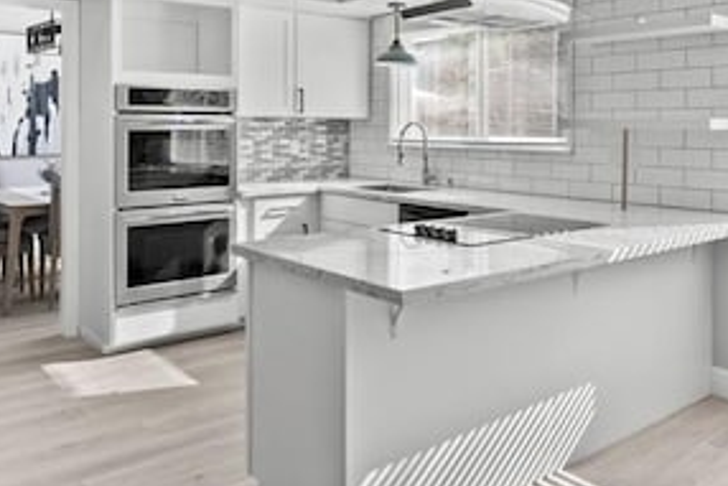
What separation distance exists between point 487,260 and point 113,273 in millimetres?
2826

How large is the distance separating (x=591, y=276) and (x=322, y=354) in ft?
3.85

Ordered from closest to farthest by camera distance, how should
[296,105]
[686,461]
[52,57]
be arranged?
[686,461], [296,105], [52,57]

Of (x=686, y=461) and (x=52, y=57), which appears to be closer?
(x=686, y=461)

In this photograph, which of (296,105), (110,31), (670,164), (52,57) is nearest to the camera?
(670,164)

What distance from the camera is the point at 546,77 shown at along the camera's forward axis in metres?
4.28

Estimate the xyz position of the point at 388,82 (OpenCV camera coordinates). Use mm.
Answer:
(187, -1167, 5507)

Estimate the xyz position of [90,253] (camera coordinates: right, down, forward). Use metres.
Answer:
(-1.55, 0.02, 4.94)

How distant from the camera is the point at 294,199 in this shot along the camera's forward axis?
5244mm

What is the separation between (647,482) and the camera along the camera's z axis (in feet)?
9.32

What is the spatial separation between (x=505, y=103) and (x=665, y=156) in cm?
120

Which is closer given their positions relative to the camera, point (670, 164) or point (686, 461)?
point (686, 461)

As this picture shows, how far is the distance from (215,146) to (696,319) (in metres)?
3.01

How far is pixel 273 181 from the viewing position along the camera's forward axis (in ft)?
18.5

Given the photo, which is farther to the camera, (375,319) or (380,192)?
(380,192)

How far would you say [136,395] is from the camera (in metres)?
4.06

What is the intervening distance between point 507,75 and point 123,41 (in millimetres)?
2222

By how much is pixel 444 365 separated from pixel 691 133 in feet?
6.21

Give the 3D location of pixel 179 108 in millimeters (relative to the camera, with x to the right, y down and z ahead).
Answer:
(-1060, -823, 4767)

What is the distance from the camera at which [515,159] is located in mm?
4530

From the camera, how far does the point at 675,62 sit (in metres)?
3.55

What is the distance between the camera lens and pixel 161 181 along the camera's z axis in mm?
4764

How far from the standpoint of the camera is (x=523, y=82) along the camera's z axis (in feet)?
14.5
